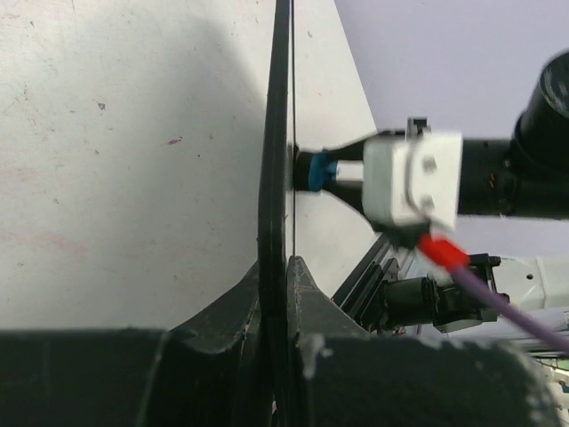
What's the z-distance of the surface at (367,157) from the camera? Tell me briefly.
The depth of the surface at (367,157) is 20.6 centimetres.
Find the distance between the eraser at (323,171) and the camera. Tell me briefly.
The camera sees the eraser at (323,171) at a depth of 32.2 centimetres.
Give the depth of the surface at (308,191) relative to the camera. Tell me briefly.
Along the camera's viewing axis, the surface at (308,191) is 32.6 centimetres out.
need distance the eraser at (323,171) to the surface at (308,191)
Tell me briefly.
The estimated distance from the surface at (308,191) to the eraser at (323,171) is 2.1 centimetres.
